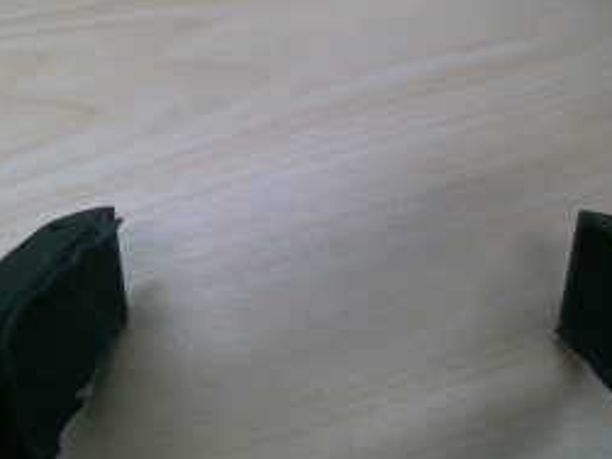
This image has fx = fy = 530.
Verify: pixel (220, 289) has smaller depth from the camera than pixel (171, 40). Yes or no?
Yes.
Tell me the distance from the viewpoint to pixel (171, 430).
Approximately 0.094 m.
Tell me how far into the scene pixel (310, 147) sits, measured from the camera.
Approximately 0.122 m.
